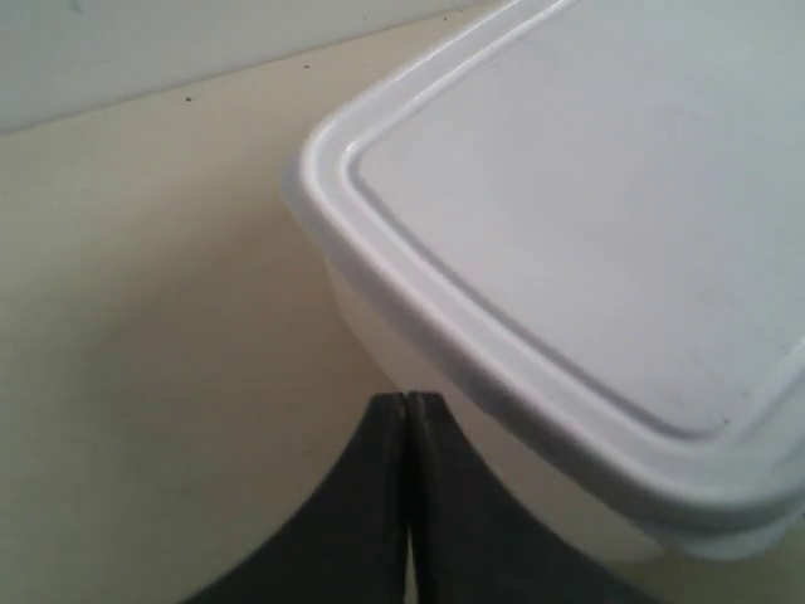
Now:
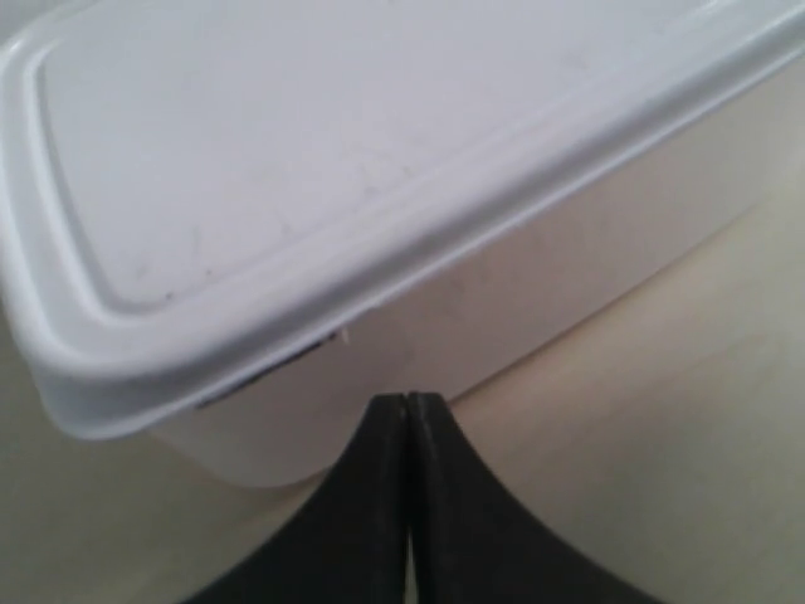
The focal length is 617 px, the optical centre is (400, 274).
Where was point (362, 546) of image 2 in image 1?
on the gripper
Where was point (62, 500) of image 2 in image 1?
[111, 264]
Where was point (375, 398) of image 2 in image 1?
on the gripper
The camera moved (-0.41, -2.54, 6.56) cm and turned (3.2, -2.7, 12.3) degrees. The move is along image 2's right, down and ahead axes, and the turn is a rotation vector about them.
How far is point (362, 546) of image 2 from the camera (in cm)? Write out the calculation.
Match in image 1: it moves with the camera, so can't triangulate
Depth ≈ 6.8 cm
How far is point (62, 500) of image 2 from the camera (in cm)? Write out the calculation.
Match in image 1: (111, 264)
Lens distortion: small
Without the rotation = (111, 264) rotated by (-3.2, 2.7, -12.3) degrees = (153, 356)
Shift in y = 356 − 500 = -144 px
Pixels from centre = 356 − 274 = 82 px
Depth = (focal length × move down − pixels from centre × move ahead) ÷ shift = (617 × (-2.54) − 82 × 6.56) ÷ (-144) = (-1567.18 − 537.92) ÷ (-144) = -2105.1 ÷ (-144) = 14.6 cm
